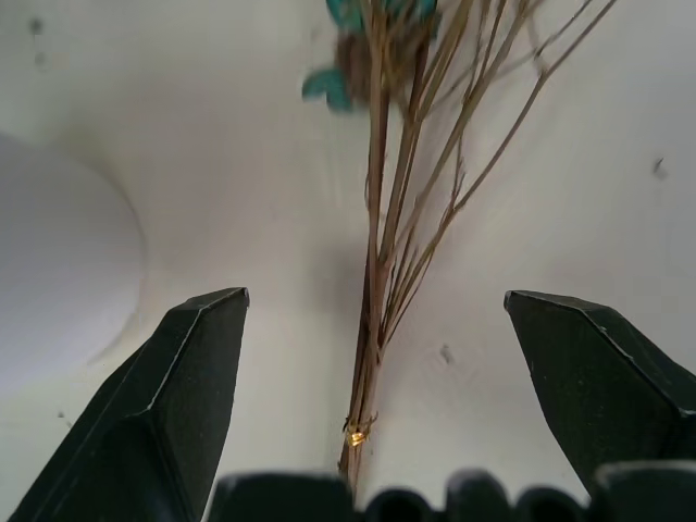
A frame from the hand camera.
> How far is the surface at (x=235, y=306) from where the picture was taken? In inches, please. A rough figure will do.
Around 4 inches.
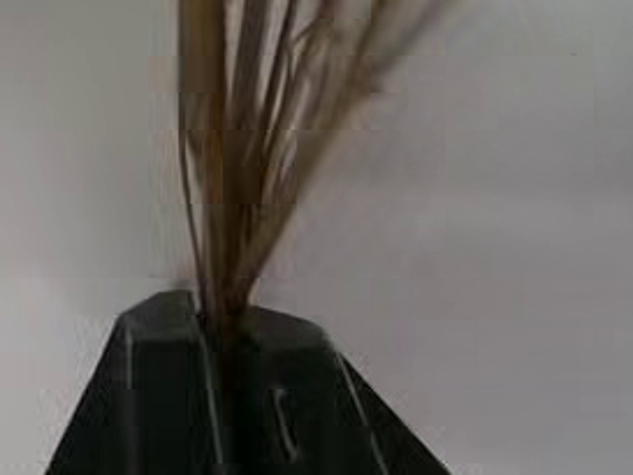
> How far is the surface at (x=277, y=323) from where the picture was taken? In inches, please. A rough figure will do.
Around 3 inches.
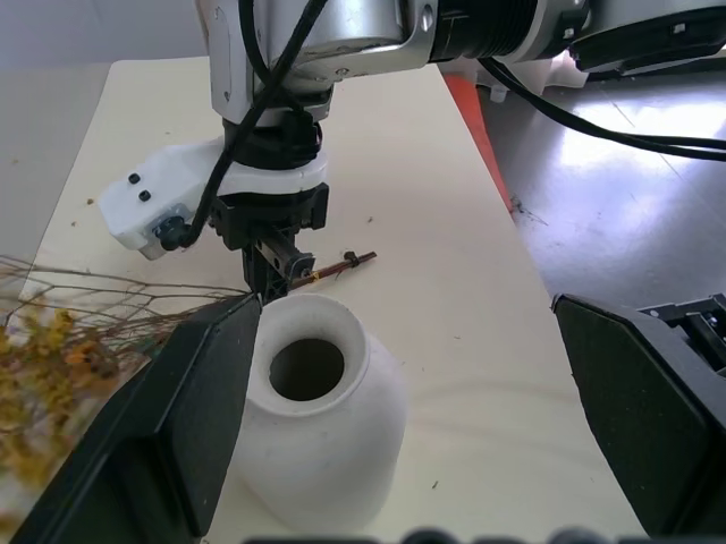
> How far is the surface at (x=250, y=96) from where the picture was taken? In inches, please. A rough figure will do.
Around 8 inches.
